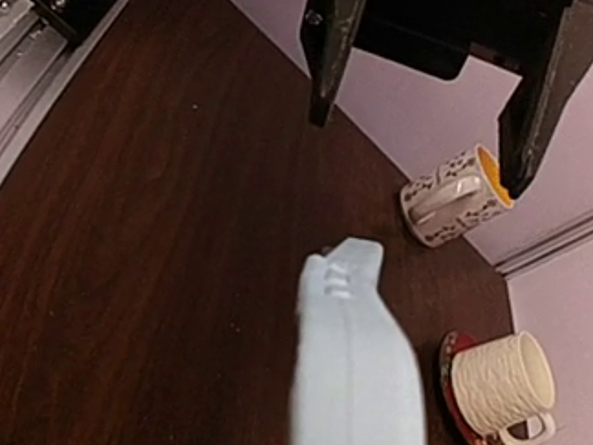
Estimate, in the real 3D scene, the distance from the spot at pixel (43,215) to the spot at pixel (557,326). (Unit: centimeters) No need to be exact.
roughly 76 centimeters
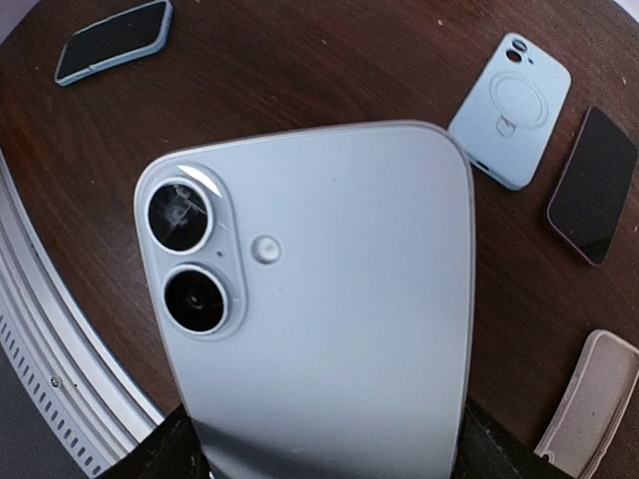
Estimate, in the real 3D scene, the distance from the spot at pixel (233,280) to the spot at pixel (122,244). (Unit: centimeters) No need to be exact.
roughly 23 centimeters
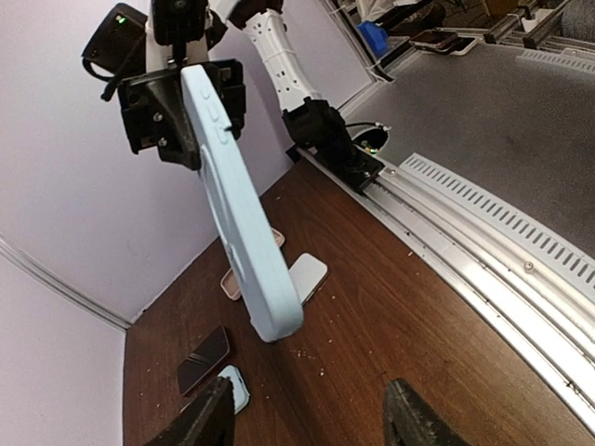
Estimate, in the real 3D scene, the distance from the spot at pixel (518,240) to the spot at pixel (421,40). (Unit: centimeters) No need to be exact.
roughly 63 centimeters
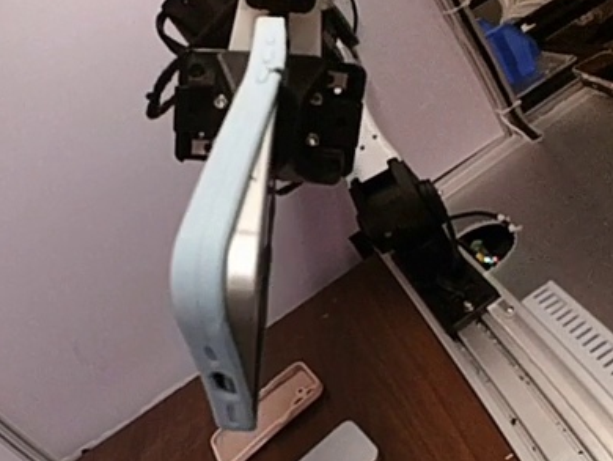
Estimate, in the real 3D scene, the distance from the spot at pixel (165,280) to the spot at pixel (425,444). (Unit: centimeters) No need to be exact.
roughly 49 centimeters
